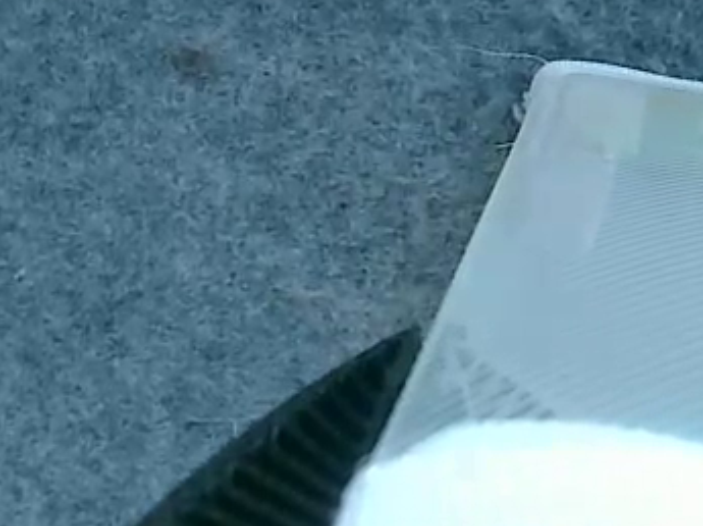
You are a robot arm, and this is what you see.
[request] For the log: distance between the surface at 673,251 and the surface at 388,127, in inches?
[reply] 3.1 in
[request] For the log: distance between the surface at 602,137 and the surface at 27,259, in inches?
[reply] 6.1 in
[request] For the log: distance between the surface at 322,357 and the surface at 655,235, in inches?
[reply] 3.6 in
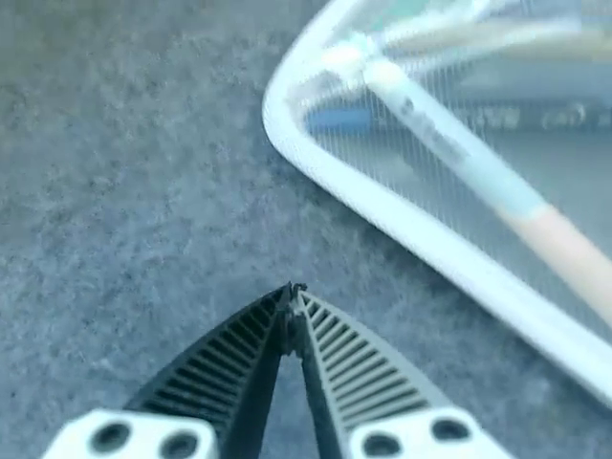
[request] For the log: distance between the surface at 328,209 and the surface at 444,386, in inches?
[reply] 2.8 in
[request] For the log: distance between the tan-barrelled pen at 449,158 and the surface at 46,246, in inches?
[reply] 7.0 in
[request] For the log: distance between the surface at 334,367 and the surface at 563,376, in inches?
[reply] 3.1 in
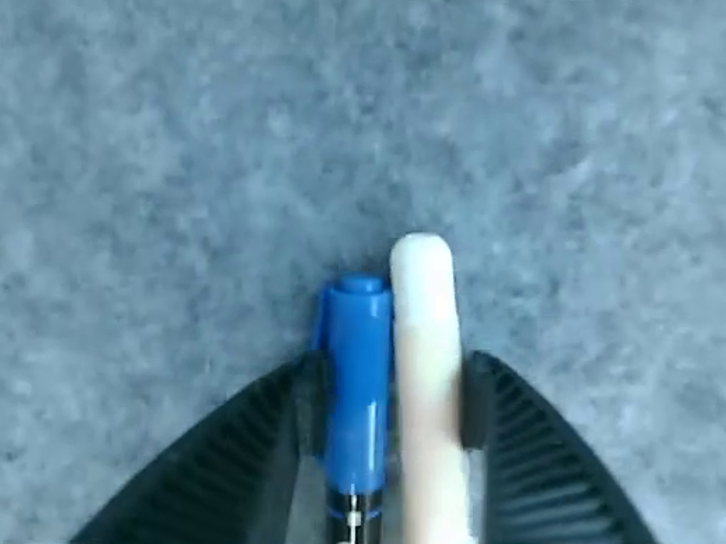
[request] For the log: distance between the blue pen at 358,390 and the surface at 199,508, in inches?
[reply] 1.4 in
[request] For the log: distance between the white pen at 424,348 and the surface at 624,291, in inches?
[reply] 1.6 in
[request] For the log: distance between the surface at 262,115 and the surface at 656,158, in inches?
[reply] 2.9 in
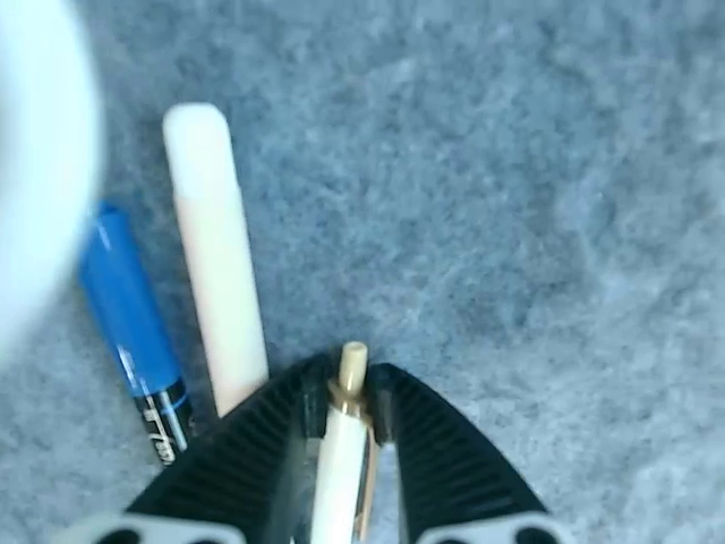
[request] For the log: distance between the surface at 312,26 and the surface at 180,305, in inches?
[reply] 2.5 in
[request] For the log: distance between the surface at 145,512 and the surface at 70,339, in inches?
[reply] 2.3 in
[request] For the log: distance between the surface at 399,215 and the surface at 186,459, in inches?
[reply] 2.4 in
